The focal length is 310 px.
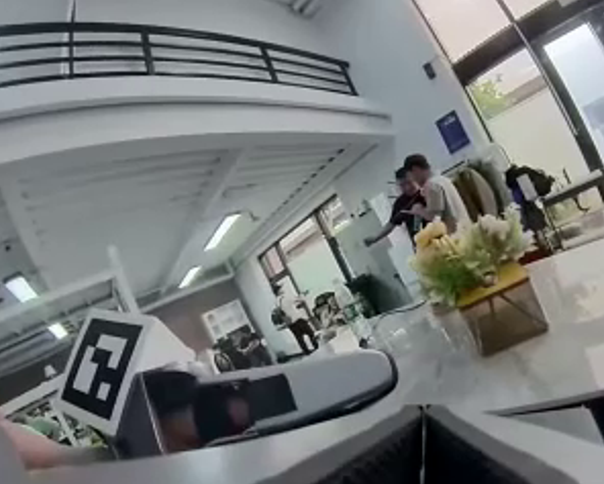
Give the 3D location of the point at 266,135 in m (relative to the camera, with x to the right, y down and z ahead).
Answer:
(-0.345, -0.935, 2.813)

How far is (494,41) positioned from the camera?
278.1 cm

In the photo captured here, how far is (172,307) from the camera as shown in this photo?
5809mm

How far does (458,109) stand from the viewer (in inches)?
123.93

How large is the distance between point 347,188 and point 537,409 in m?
4.59

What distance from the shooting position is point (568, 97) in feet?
7.64

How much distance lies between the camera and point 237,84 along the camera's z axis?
2644mm

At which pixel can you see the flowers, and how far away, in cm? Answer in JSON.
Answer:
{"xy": [470, 252], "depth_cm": 51.4}

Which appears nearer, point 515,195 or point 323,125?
point 515,195

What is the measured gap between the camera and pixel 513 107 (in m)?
2.86

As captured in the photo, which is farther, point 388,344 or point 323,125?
point 323,125

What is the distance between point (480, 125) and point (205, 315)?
5513 mm

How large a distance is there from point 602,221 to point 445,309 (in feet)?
10.45

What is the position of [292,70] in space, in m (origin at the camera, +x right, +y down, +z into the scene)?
(-0.212, -2.035, 3.592)

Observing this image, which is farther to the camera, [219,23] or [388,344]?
[219,23]

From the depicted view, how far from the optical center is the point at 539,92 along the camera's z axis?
257.7 centimetres

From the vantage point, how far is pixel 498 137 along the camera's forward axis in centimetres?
307.9

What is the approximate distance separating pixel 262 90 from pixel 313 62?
152.6cm
